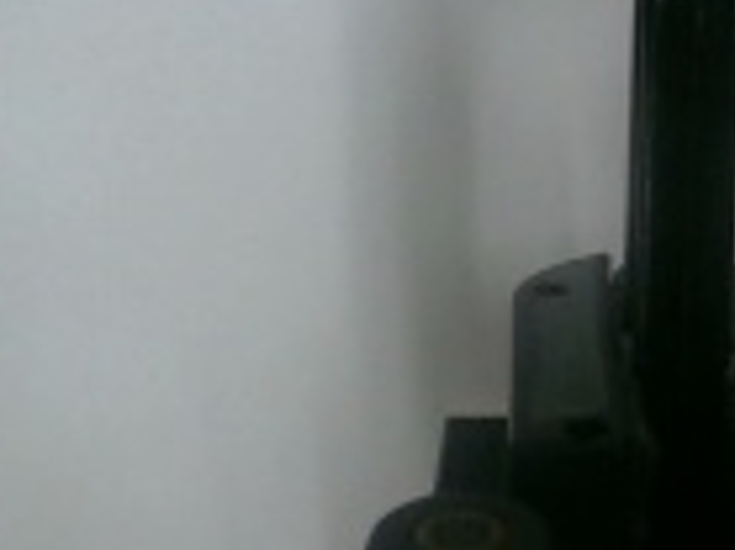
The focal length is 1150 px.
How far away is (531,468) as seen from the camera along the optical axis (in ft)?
0.257

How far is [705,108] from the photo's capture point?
8.1 centimetres

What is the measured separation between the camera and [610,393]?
0.084 meters

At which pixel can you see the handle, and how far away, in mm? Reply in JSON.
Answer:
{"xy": [690, 71], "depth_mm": 81}

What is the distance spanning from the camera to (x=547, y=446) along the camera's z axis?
0.078 m

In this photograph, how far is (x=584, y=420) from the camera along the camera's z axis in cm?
8.1
